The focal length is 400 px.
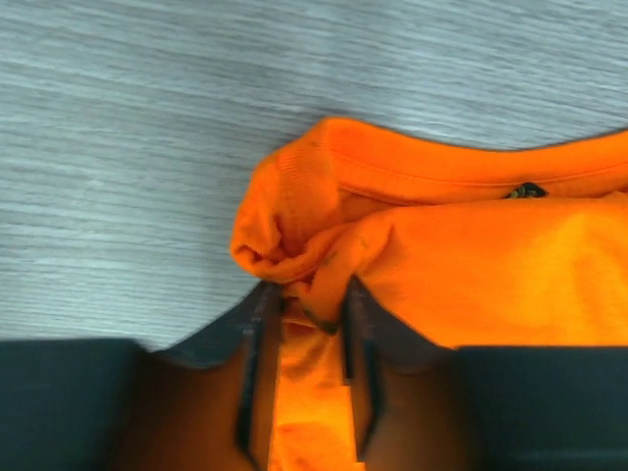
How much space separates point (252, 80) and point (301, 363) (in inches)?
4.01

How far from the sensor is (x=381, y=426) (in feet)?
0.210

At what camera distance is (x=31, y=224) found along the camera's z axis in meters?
0.135

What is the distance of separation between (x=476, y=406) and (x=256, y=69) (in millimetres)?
115

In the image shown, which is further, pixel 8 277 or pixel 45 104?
pixel 8 277

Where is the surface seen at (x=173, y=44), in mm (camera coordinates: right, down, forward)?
(-41, -56, 118)

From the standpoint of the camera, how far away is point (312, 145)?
0.126m

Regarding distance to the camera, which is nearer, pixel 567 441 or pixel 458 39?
pixel 567 441

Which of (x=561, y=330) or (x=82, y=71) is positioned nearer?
(x=82, y=71)

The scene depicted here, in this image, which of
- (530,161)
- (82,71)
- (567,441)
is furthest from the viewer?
(530,161)

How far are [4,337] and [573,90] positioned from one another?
0.737 feet

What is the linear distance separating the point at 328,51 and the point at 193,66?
4.1cm

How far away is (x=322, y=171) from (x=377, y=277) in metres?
0.042

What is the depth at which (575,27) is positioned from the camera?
0.410ft

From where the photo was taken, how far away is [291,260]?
138 mm

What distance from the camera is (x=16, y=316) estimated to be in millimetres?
149

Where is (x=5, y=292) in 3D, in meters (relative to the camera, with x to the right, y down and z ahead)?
(-0.111, 0.020, 0.144)

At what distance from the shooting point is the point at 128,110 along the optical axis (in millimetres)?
124

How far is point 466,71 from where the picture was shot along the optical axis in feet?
0.419

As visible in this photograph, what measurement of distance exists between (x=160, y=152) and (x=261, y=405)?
3.36 inches

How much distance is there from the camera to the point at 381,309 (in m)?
0.106

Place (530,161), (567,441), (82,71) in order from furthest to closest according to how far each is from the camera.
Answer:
(530,161) > (82,71) > (567,441)

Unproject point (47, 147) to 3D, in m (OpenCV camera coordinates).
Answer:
(-0.084, -0.028, 0.126)
